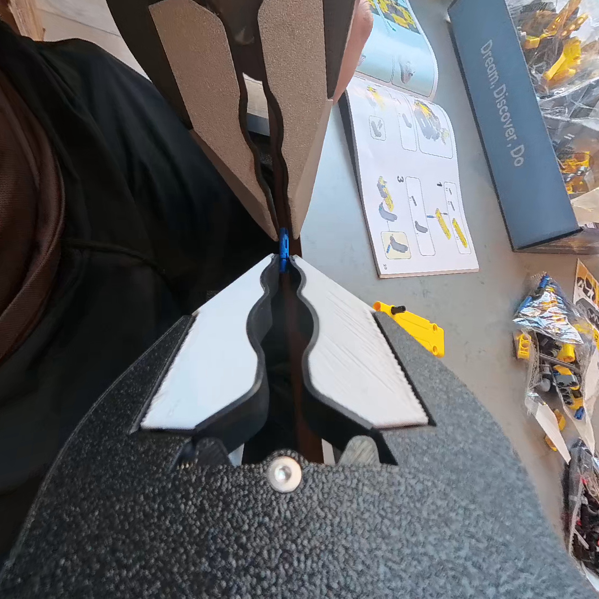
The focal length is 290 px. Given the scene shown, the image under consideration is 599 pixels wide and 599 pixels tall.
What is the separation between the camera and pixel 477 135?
33.7cm

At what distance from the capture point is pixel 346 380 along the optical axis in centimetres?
7.5

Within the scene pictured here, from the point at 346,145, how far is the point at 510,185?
0.664 feet

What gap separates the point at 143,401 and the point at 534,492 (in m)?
0.081

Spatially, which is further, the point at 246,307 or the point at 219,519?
the point at 246,307

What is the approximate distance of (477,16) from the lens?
0.328 metres

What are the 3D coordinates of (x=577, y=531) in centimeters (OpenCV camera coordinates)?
(23.0, 19.3, 26.1)

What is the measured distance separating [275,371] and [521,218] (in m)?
0.303

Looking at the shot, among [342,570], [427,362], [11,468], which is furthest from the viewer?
[11,468]

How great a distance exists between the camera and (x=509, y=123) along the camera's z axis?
310 mm

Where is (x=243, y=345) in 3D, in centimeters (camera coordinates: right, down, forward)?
(-1.6, 1.3, 8.4)

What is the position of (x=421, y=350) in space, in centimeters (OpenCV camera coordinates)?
(3.5, 1.4, 8.5)

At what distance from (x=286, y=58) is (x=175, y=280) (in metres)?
0.237

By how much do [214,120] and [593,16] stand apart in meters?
0.432

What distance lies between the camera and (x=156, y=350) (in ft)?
0.265

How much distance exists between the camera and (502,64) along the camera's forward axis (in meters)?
0.311

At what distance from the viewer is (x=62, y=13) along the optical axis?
0.786 meters

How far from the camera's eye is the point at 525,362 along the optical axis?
28.6cm

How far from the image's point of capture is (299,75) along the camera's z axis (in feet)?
0.373

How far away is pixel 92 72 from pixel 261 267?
0.904 feet

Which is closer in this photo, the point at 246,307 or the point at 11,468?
the point at 246,307

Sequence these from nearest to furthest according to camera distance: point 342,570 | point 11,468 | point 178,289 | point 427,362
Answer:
point 342,570, point 427,362, point 11,468, point 178,289

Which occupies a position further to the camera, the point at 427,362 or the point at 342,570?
the point at 427,362
